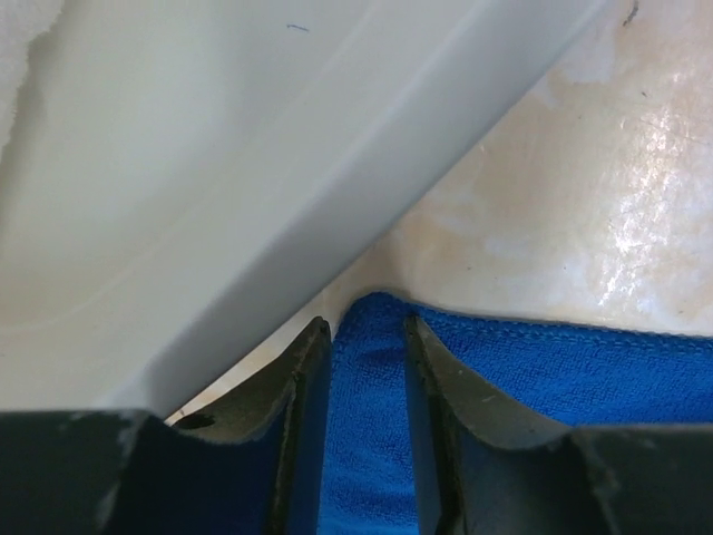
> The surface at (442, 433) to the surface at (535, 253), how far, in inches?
Roughly 2.8 in.
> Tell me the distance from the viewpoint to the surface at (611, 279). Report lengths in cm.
Roughly 13.2 cm.
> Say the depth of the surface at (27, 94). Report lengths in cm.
Roughly 13.3 cm.
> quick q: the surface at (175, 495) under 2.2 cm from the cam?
No.
